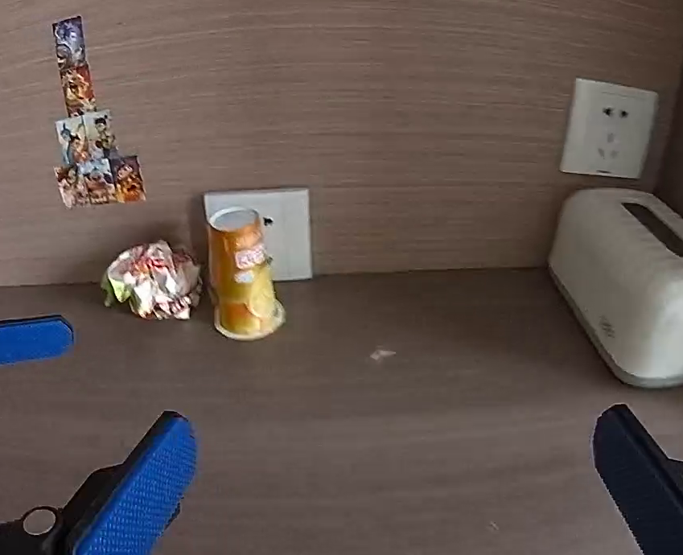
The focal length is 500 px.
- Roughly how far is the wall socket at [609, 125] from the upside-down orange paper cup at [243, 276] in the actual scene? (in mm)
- Around 311 mm
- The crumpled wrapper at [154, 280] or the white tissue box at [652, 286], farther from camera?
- The crumpled wrapper
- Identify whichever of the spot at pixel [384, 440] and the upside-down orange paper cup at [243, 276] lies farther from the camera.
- The upside-down orange paper cup at [243, 276]
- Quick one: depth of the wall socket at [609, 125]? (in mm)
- Around 351 mm
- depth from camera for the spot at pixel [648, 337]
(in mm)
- Around 268 mm
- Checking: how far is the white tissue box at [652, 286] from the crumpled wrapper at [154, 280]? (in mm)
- Around 348 mm
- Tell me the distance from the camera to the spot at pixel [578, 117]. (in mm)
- Around 349 mm
